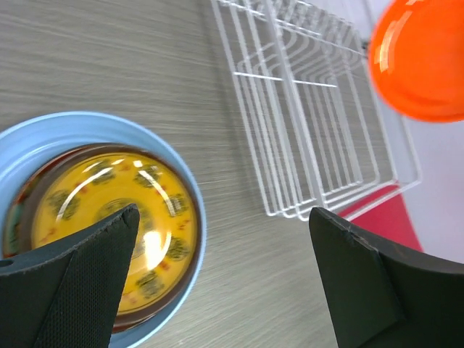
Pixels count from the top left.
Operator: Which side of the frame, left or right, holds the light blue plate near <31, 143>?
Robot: left
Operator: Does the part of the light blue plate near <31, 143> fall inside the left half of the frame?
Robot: yes
